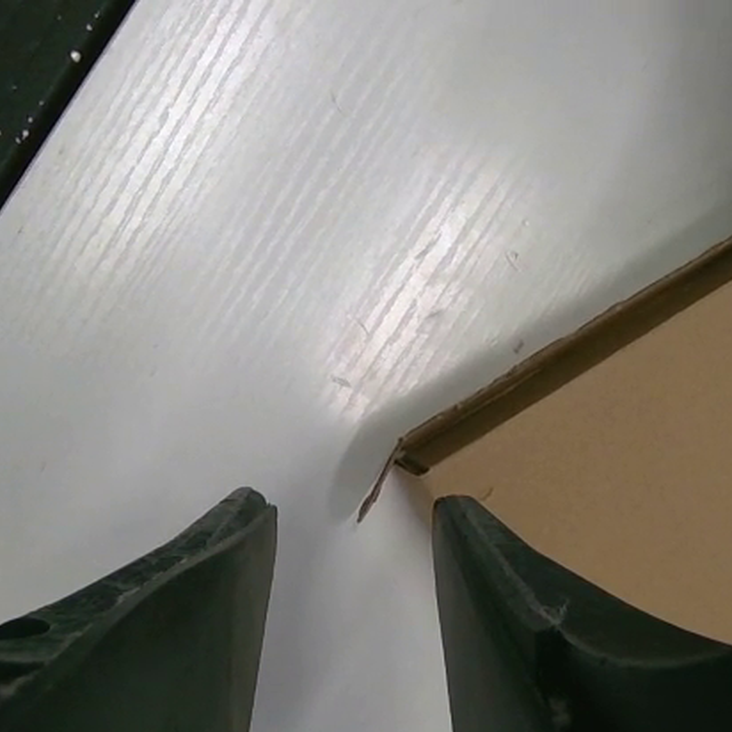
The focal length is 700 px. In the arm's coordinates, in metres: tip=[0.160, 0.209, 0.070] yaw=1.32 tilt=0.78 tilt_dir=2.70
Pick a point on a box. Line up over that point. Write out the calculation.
Box: pixel (715, 452)
Spot straight below the gripper: (314, 463)
Error right in the image ≈ 0.110 m
Error up in the image ≈ 0.006 m
Image right, in the arm's axes = (cos(yaw), sin(yaw)) = (cos(1.32), sin(1.32)) = (0.248, 0.969)
Image up, in the arm's axes = (-sin(yaw), cos(yaw)) = (-0.969, 0.248)
Move = error right · image right + error up · image up = 0.110 · (0.248, 0.969) + 0.006 · (-0.969, 0.248) = (0.021, 0.108) m
Target = tip + move = (0.160, 0.209) + (0.021, 0.108) = (0.181, 0.317) m
Distance to move = √(0.021² + 0.108²) = 0.110 m
Lined up to begin with (within 0.02 m)? 0.110 ≥ 0.02, so no
